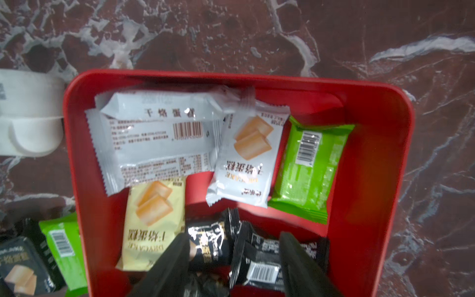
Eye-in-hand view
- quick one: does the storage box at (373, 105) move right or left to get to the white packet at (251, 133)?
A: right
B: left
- B
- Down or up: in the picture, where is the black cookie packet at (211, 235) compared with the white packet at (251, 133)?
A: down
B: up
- A
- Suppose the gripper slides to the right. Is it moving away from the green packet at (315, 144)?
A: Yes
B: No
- B
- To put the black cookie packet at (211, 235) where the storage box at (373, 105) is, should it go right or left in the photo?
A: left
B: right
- B
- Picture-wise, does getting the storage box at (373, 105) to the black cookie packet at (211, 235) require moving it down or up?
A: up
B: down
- B
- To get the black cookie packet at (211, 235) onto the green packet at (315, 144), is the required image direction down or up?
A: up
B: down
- A
